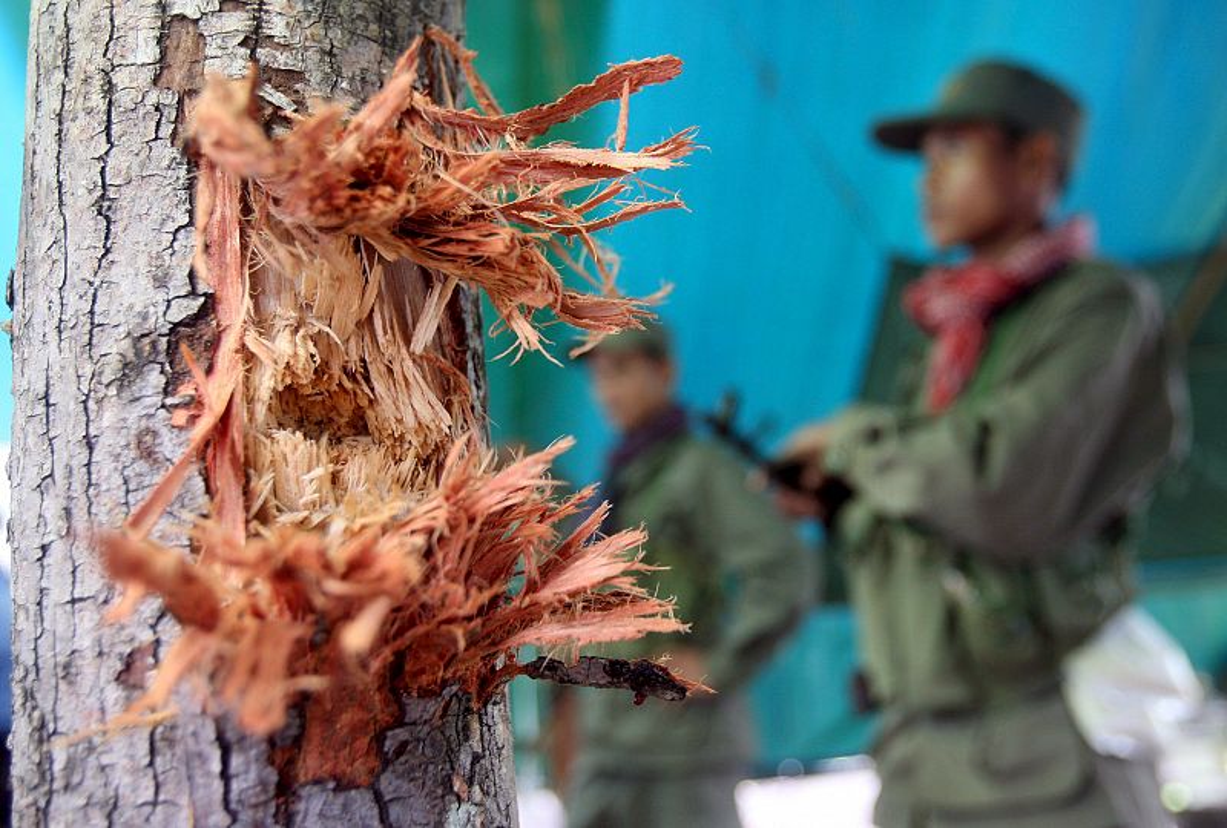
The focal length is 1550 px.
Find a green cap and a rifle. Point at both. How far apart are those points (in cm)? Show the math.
Green cap: at (993, 106), depth ~ 197.5 cm
Rifle: at (766, 463), depth ~ 213.1 cm
Gap across the image ~ 53.4 cm
Depth gap = 213.1 - 197.5 = 15.6 cm
Total distance = sqrt(gap across the image**2 + depth gap**2) = sqrt(53.4**2 + 15.6**2) = 55.6 cm
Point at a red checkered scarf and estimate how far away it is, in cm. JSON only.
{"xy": [980, 299], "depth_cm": 191.4}
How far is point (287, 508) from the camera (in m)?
0.986
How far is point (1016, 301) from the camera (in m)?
1.905
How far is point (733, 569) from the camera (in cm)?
211.2
